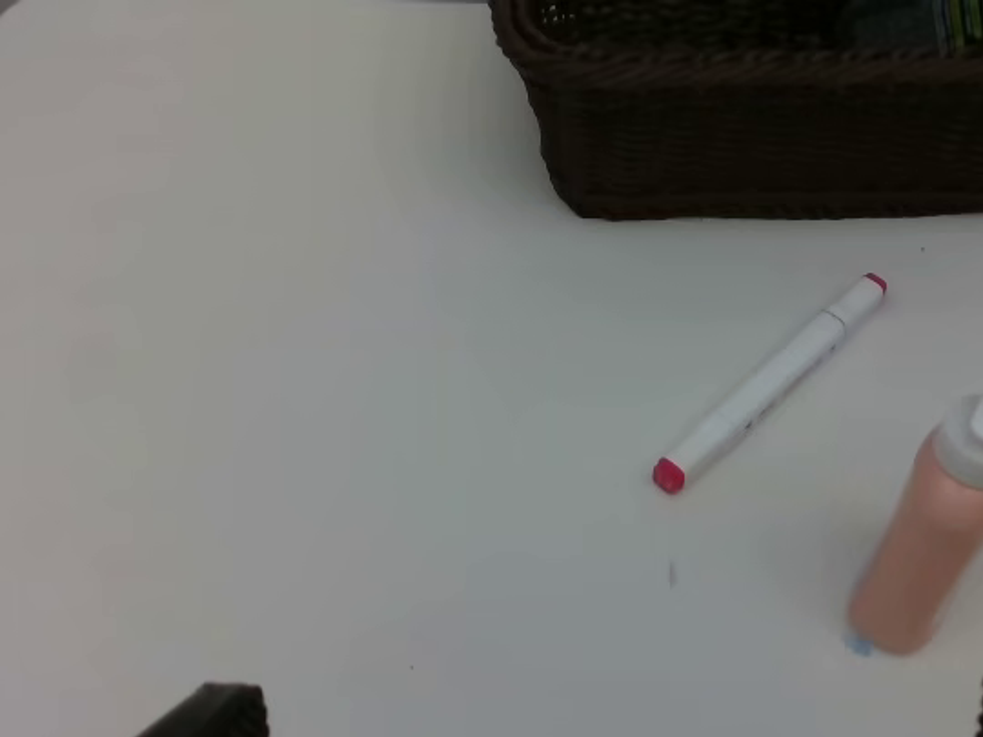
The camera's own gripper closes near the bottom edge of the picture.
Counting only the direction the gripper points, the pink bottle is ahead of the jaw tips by 8.2 in.
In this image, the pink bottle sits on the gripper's right.
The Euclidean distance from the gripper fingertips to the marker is 13.9 in.
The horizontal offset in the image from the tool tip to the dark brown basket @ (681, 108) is 1.5 in right.
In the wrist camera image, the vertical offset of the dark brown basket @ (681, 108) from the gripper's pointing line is 0.8 in up.
